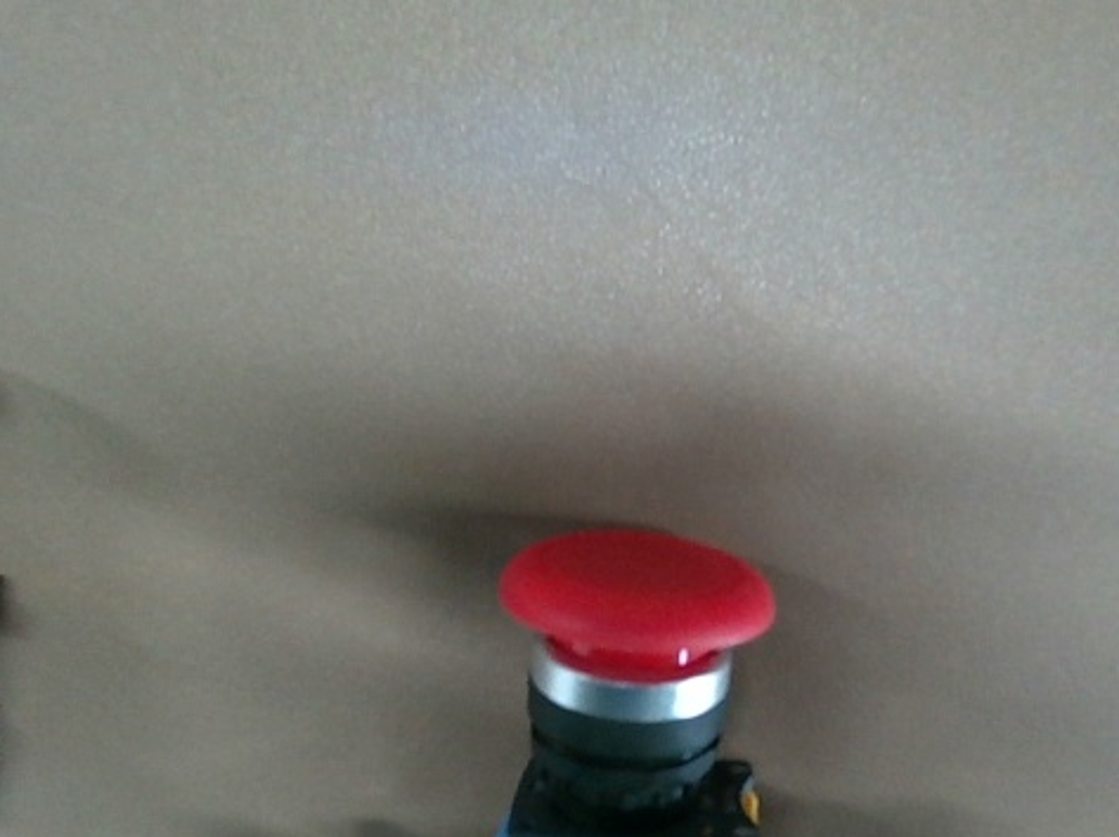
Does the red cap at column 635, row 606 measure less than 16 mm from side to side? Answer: No.
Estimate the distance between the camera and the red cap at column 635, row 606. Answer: 122 mm.
